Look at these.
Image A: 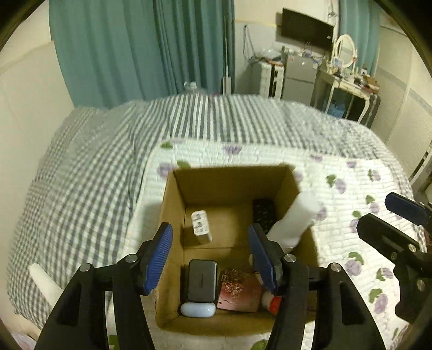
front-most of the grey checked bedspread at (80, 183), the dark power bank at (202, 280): the dark power bank
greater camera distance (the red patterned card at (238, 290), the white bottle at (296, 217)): the red patterned card
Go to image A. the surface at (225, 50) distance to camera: 1567 millimeters
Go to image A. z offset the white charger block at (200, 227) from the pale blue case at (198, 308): 67 millimeters
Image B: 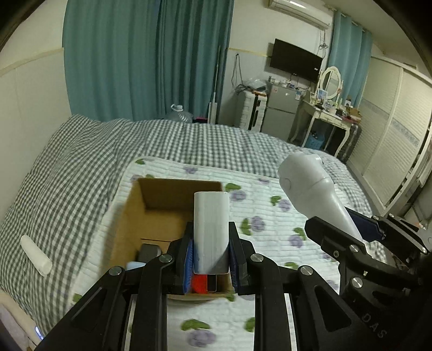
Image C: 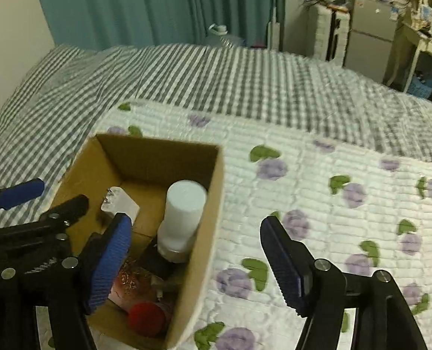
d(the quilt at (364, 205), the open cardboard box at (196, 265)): 282 millimeters
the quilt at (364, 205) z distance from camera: 310 millimeters
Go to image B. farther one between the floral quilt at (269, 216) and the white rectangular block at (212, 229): the floral quilt
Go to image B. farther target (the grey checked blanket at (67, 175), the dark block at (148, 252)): the grey checked blanket
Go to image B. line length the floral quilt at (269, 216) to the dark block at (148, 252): 318 millimeters
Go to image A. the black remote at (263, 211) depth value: 277 millimeters
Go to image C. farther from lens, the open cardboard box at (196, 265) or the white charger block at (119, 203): the white charger block
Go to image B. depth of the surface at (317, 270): 320 millimeters
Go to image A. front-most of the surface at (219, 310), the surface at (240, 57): the surface at (219, 310)
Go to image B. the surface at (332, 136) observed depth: 2056 millimeters
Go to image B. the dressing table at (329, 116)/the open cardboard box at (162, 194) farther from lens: the dressing table
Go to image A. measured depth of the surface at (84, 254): 198 millimeters
